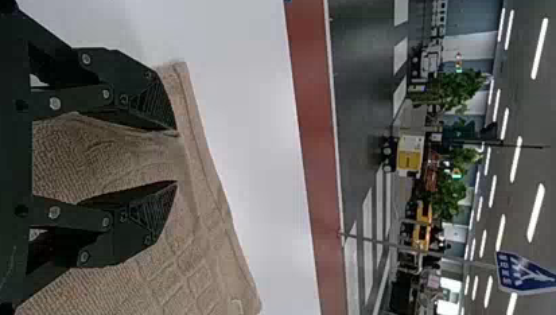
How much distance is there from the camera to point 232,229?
32.7 cm

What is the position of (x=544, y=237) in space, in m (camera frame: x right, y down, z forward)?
(4.671, 1.406, 5.092)

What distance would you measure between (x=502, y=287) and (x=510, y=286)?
67 mm

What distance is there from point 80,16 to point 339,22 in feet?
10.761

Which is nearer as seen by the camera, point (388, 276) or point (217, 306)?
point (217, 306)

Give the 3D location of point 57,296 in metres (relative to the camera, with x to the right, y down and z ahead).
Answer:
(-0.144, 0.091, 0.187)

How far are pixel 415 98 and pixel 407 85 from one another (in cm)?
46.2

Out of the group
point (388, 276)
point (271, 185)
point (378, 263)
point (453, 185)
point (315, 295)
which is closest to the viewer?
point (271, 185)

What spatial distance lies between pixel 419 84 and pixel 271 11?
9.312 meters

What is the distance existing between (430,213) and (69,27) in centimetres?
1009.9

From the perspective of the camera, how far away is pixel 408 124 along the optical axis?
756.0cm

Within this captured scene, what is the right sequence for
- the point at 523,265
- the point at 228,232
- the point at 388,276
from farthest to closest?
the point at 388,276
the point at 523,265
the point at 228,232

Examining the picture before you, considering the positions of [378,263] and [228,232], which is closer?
[228,232]

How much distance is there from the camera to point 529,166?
6.134 metres

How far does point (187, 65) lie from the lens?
0.262 metres

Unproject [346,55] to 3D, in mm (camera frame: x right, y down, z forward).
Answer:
(784, -1162, 3327)

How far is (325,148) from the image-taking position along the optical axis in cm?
309.6

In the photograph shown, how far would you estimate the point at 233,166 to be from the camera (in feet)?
1.092

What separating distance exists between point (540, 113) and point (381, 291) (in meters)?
5.143

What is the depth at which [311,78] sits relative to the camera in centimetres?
263.9

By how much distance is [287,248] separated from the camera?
18.49 inches

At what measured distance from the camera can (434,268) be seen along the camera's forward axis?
31.223 feet

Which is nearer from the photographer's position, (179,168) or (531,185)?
(179,168)
